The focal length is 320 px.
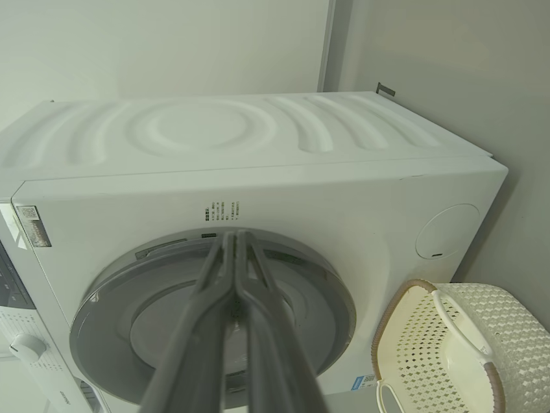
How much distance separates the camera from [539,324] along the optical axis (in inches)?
18.40

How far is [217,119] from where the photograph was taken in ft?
1.730

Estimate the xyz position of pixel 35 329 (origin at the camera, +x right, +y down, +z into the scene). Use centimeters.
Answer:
(-35.8, 18.5, 44.2)

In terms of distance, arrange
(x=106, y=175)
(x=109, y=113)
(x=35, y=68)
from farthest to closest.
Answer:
(x=35, y=68)
(x=109, y=113)
(x=106, y=175)

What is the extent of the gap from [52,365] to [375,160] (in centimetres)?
58.8

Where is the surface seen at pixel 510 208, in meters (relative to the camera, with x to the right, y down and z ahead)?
(0.358, 0.003, 0.526)

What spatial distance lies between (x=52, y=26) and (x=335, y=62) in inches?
31.28

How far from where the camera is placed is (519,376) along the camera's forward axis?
15.92 inches

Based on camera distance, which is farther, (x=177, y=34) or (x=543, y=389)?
(x=177, y=34)

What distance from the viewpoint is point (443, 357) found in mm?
669

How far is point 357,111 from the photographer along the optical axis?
602 mm

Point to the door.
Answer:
(130, 299)

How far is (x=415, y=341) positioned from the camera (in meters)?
0.661

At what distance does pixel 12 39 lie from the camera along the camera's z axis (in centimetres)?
72.6

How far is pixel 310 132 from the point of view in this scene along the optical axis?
51.2cm

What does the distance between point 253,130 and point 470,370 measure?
579 millimetres

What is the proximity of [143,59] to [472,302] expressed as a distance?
0.903 m
